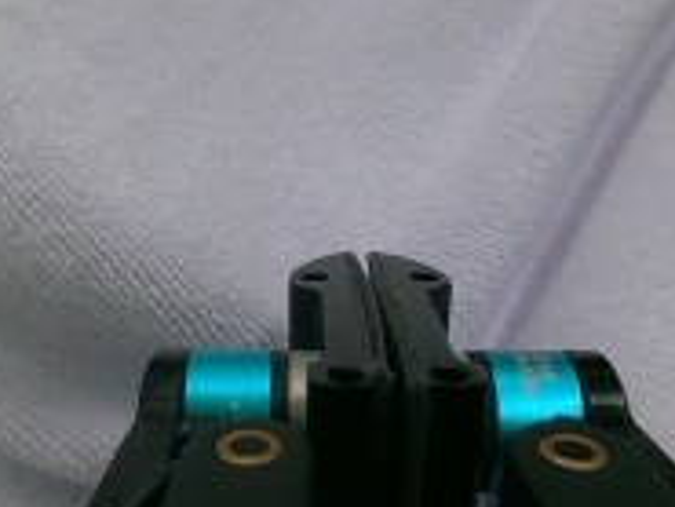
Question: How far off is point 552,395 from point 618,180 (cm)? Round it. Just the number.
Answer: 9

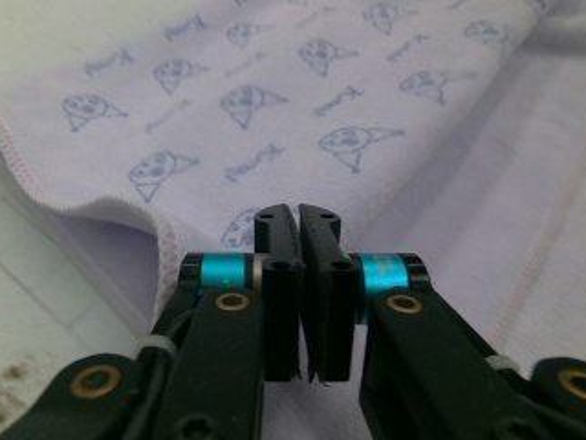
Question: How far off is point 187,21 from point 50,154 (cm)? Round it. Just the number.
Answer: 12

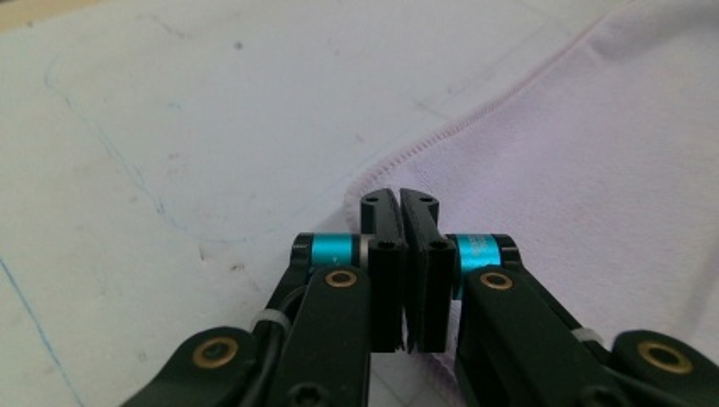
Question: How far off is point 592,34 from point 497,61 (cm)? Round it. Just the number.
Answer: 9

